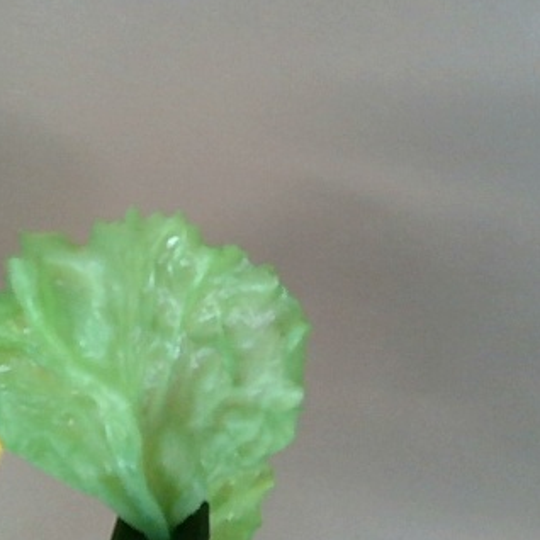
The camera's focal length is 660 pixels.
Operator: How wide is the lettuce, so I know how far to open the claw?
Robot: Probably around 8 centimetres.
